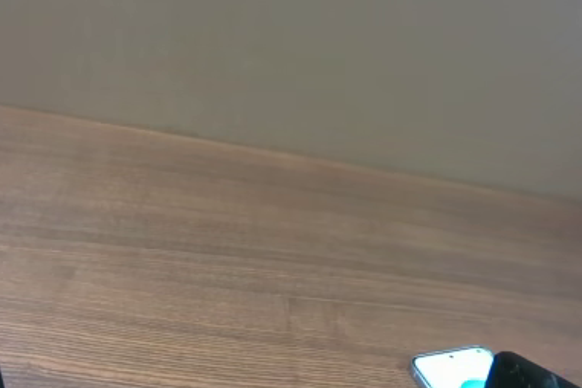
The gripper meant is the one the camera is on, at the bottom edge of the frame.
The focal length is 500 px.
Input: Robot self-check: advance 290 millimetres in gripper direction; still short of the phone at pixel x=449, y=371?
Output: No
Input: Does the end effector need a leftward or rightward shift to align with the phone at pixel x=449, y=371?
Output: Right
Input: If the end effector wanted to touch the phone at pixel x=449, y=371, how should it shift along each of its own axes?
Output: Right 140 millimetres, down 183 millimetres, forward 186 millimetres
